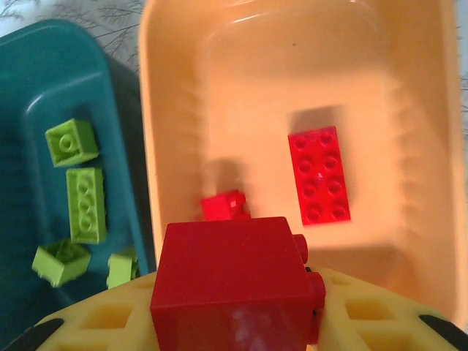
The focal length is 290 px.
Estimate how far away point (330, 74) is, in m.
0.201
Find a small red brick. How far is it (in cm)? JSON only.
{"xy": [225, 207], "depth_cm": 19.5}
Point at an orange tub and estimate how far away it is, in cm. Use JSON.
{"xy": [176, 110], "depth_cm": 19.8}
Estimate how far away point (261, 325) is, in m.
0.061
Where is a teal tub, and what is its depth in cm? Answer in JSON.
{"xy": [44, 66], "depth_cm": 23.2}
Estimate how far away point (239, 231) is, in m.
0.077
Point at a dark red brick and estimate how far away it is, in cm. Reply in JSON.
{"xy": [230, 286], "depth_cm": 6.1}
